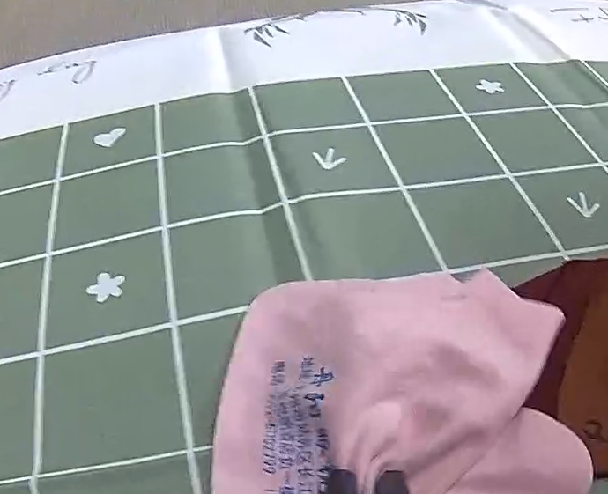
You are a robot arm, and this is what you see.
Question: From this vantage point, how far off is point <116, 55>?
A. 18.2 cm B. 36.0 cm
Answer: B

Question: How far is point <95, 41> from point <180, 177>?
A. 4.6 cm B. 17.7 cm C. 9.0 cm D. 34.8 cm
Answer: B

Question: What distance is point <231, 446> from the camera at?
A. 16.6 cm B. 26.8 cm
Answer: A

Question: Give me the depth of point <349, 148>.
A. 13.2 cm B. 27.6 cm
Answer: B

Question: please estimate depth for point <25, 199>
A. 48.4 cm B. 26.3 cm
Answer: B

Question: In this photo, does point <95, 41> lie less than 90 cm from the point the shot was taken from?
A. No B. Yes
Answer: B

